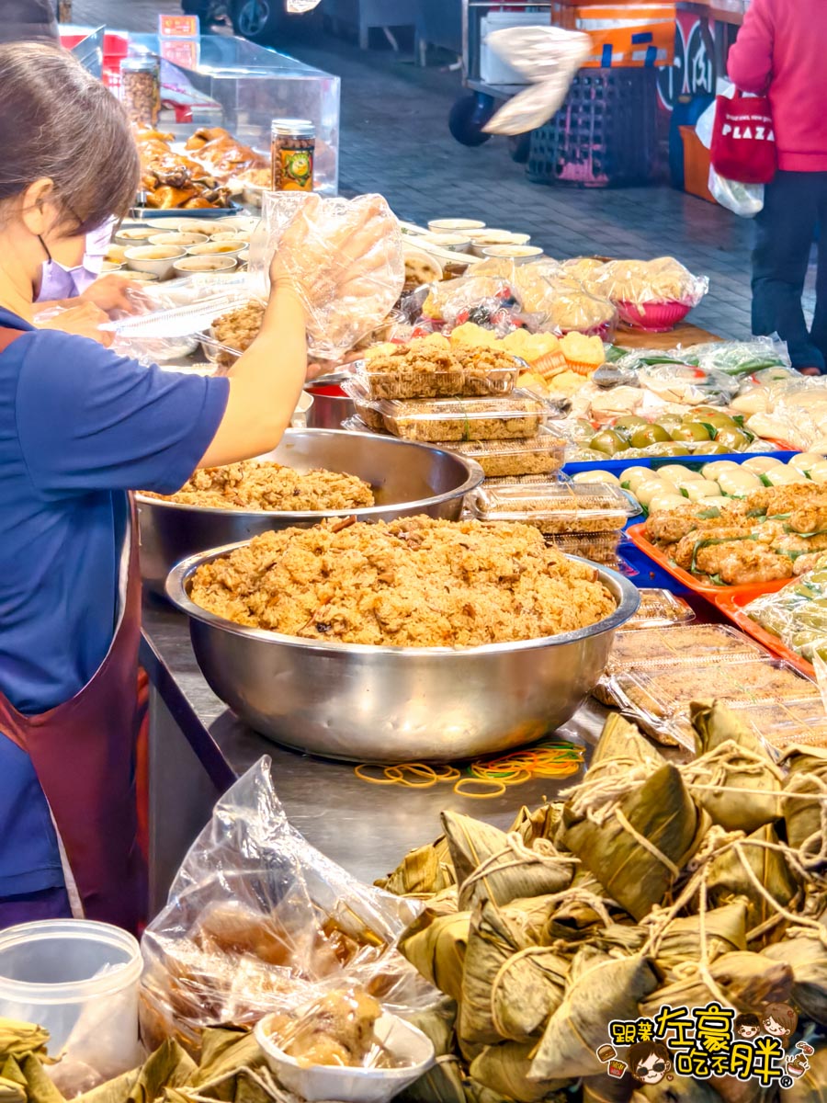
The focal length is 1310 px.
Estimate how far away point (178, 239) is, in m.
5.270
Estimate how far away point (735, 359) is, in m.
4.273
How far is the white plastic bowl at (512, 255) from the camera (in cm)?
514.1
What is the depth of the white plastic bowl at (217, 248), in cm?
504.3
